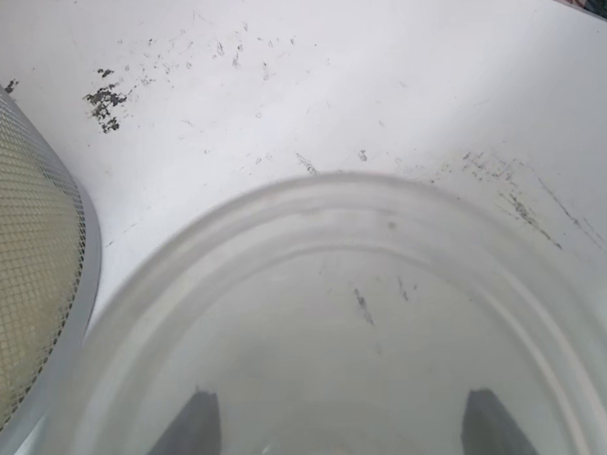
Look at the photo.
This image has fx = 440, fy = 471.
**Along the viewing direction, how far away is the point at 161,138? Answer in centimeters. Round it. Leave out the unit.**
30

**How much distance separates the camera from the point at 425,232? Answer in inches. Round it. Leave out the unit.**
9

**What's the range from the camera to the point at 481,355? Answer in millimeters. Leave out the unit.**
200

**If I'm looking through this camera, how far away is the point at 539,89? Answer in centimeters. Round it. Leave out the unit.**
26

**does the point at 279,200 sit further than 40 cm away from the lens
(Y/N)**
N

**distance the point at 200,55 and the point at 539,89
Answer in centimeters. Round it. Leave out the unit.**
24

